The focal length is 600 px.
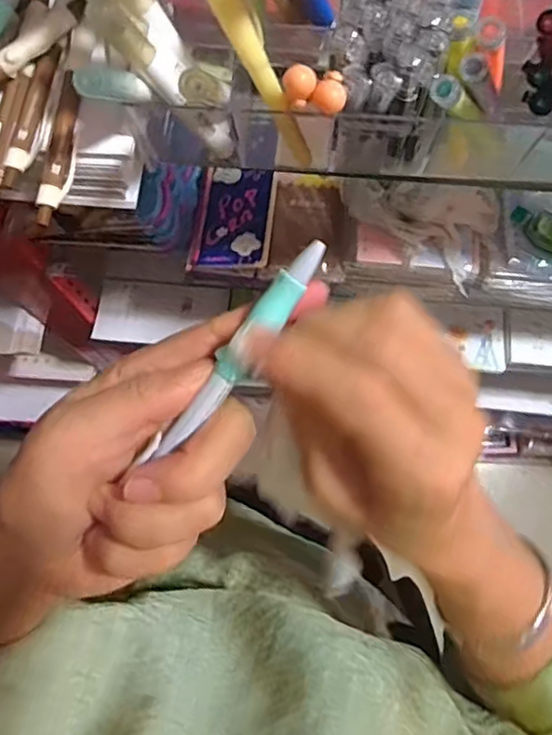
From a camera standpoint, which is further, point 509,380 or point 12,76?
point 509,380

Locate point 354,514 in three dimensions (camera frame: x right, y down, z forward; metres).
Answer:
(0.030, 0.051, 0.239)

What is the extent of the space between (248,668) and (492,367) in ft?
1.412

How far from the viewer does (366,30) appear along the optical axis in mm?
242

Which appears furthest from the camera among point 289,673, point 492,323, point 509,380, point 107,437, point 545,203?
point 509,380

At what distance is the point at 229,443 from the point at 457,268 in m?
0.288

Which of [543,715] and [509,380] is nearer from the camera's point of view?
[543,715]

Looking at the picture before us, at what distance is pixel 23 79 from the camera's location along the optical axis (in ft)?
0.998

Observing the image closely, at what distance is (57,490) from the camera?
0.233 metres

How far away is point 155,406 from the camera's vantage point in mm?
232

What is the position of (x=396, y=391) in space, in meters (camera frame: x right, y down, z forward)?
(0.040, 0.006, 0.201)

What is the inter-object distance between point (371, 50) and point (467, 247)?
24.3 centimetres

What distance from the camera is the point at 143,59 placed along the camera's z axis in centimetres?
25.2

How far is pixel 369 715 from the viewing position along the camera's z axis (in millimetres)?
286

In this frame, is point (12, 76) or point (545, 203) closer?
point (12, 76)

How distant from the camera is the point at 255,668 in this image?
0.320 metres

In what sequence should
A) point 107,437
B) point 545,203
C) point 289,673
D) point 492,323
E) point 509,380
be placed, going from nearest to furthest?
point 107,437 → point 289,673 → point 545,203 → point 492,323 → point 509,380

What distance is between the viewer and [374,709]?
28.9 centimetres

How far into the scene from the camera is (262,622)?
1.140 ft

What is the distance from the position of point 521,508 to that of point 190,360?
4.060ft

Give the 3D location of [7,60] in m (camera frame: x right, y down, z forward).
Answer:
(-0.135, -0.157, 0.290)

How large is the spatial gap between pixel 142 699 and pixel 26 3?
0.339m

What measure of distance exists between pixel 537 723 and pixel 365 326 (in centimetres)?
21.9
